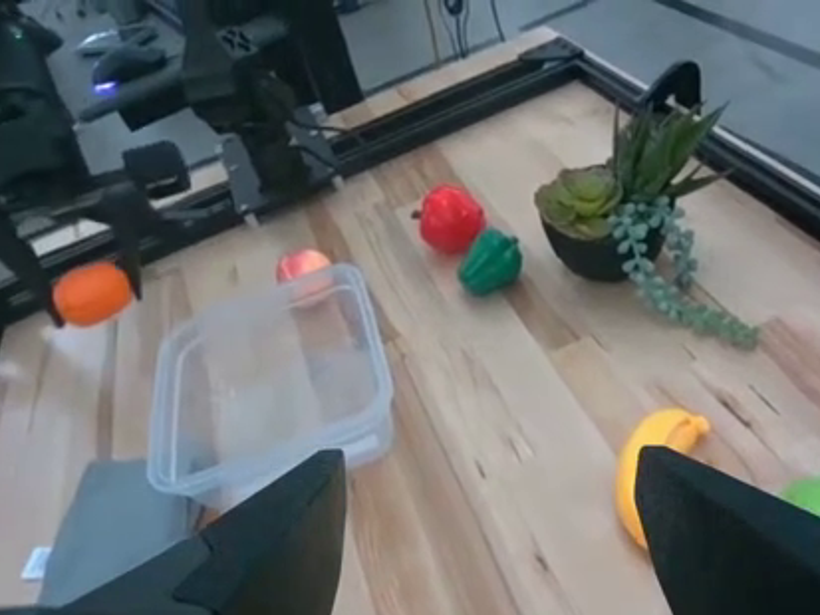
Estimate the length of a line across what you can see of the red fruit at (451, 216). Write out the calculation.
Actual span ≈ 5.6 cm
Edges: (426, 242), (471, 197)
Apparent span = sqrt((471 - 426)^2 + (242 - 197)^2) = 64 px
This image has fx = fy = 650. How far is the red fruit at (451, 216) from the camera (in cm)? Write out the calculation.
Depth = focal length * actual span / apparent span = 650 * 5.6 / 64 = 56.9 cm
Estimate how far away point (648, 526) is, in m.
0.100
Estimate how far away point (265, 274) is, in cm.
65.5
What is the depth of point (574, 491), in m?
0.402
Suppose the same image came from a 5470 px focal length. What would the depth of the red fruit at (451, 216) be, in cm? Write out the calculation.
Depth = focal length * actual span / apparent span = 5470 * 5.6 / 64 = 478.6 cm
